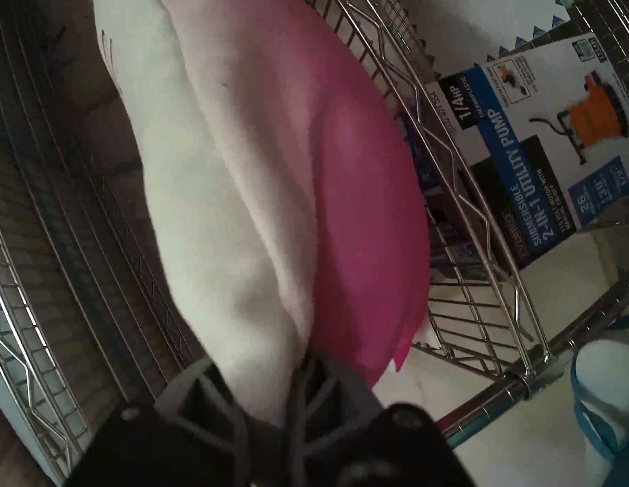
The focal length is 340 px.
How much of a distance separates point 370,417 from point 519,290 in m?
0.253

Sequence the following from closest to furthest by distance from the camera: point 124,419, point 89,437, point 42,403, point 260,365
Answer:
1. point 124,419
2. point 260,365
3. point 42,403
4. point 89,437

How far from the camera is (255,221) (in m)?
0.092

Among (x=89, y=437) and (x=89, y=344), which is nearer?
(x=89, y=437)

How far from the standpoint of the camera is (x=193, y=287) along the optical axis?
0.090 meters

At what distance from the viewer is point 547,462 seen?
876 millimetres

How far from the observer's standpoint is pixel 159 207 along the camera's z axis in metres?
0.094

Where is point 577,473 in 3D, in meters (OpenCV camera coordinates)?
(0.842, 0.705, 0.909)

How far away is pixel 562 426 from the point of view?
89.1cm

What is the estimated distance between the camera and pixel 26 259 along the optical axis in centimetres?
28.1

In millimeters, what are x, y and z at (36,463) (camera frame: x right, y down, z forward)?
(-265, 216, 255)

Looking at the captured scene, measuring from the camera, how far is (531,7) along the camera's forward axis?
0.430m

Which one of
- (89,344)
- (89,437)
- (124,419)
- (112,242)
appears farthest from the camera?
(112,242)

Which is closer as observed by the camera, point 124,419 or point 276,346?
point 124,419

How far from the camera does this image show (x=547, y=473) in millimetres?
876

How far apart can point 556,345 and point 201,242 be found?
0.329 m

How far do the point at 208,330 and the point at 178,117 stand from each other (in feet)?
0.206

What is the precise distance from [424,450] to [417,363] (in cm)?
78.8

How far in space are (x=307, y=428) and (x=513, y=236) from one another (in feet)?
1.068

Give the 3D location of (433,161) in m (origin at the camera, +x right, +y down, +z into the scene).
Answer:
(0.093, -0.064, 0.272)

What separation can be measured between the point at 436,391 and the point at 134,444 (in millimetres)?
856

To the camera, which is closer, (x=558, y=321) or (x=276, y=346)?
(x=276, y=346)

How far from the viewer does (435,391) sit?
0.793 metres
